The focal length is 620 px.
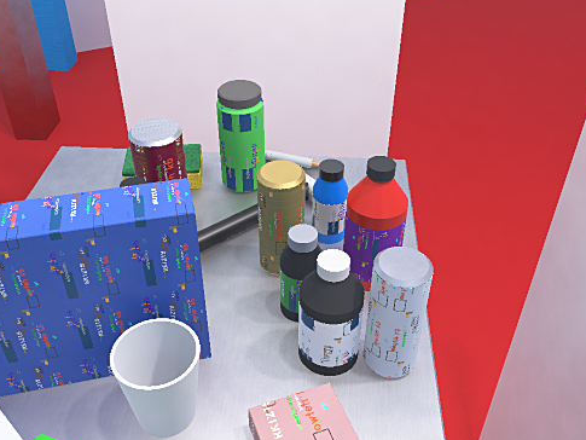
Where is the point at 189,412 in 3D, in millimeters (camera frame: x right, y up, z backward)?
(-94, -175, -566)

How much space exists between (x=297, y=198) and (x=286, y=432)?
24.2cm

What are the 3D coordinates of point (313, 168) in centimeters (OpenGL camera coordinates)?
(3.0, 7.6, -91.3)

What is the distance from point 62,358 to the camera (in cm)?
59.1

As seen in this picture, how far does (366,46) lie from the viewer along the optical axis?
1.164 m

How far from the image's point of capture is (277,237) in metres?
0.696

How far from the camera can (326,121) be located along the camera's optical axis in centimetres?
127.1

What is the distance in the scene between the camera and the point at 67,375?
606 millimetres

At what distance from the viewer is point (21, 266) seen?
0.513 meters

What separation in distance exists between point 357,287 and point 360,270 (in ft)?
0.393

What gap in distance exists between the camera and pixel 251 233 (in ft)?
2.613

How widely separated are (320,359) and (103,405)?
21.4 centimetres

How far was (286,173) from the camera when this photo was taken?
668mm

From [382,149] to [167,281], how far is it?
0.827 m

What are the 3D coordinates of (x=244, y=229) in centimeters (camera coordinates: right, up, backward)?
(-6.1, -1.1, -78.7)

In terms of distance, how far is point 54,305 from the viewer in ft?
1.796
